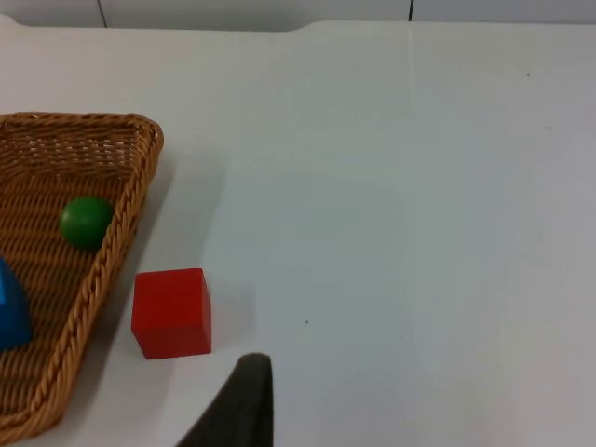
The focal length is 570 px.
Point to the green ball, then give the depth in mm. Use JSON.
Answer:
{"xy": [85, 222], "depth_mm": 452}

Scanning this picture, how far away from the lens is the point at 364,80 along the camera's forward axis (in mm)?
653

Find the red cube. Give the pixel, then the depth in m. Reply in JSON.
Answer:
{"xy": [171, 312], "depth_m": 0.401}

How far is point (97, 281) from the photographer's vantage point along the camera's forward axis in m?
0.397

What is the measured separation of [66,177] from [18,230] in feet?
0.226

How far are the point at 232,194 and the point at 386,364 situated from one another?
221 mm

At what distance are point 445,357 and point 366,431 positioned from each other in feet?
0.280

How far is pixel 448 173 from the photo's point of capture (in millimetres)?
553

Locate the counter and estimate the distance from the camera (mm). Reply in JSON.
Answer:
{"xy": [418, 187], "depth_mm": 542}

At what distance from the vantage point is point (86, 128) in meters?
0.516

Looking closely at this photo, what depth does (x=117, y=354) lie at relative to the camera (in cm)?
43.5

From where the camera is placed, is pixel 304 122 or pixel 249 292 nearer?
pixel 249 292

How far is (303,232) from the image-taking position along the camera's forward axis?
0.509 metres

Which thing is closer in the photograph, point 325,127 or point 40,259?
point 40,259

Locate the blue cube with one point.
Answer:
(10, 306)

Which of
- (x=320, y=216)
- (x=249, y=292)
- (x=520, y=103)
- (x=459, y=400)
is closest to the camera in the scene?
(x=459, y=400)

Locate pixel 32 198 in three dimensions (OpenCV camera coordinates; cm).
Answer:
(-24.2, -3.7, 52.3)

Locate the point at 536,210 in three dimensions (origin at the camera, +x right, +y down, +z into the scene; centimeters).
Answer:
(21.8, -2.6, 52.1)

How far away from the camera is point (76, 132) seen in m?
0.519

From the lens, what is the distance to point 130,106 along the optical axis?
62.9 cm

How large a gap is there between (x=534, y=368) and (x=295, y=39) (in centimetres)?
48.1
